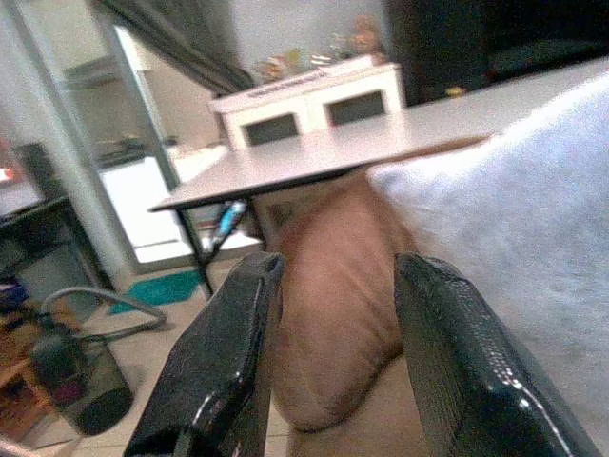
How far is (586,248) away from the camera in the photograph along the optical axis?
20.6cm

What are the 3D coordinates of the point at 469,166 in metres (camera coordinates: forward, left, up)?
(0.243, -0.102, 0.040)

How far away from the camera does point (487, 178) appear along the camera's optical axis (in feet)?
0.76

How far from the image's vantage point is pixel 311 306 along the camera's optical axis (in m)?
0.64

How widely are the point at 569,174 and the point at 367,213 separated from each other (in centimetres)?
56.1

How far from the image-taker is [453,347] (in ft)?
0.21

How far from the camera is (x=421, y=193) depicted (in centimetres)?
25.0

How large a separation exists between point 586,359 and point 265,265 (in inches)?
8.94

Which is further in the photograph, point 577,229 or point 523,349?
point 577,229

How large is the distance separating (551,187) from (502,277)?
0.194 feet

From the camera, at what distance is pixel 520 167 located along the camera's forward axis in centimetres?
21.9

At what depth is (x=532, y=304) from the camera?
0.23 m

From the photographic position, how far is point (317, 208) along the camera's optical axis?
0.78 metres

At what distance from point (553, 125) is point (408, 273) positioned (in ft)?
0.61

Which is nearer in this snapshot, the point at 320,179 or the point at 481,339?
the point at 481,339

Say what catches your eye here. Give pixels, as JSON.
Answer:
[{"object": "white cabinet", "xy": [304, 100]}]

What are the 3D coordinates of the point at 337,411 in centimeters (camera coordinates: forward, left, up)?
(64.6, -4.9, -30.6)

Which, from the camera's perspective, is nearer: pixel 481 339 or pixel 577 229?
pixel 481 339
